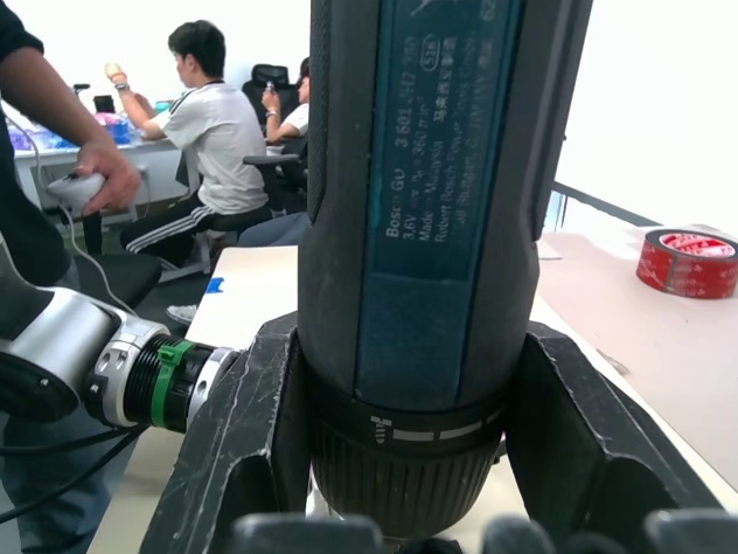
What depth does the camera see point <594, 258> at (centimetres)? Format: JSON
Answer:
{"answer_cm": 61.8}
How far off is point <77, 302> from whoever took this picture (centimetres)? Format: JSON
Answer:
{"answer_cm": 28.3}
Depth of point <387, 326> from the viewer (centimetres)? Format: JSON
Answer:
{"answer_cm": 6.4}
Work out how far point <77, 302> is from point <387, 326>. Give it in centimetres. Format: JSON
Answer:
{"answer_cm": 28.4}
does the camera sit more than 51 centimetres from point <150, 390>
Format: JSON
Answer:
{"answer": false}
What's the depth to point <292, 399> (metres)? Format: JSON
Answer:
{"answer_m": 0.067}
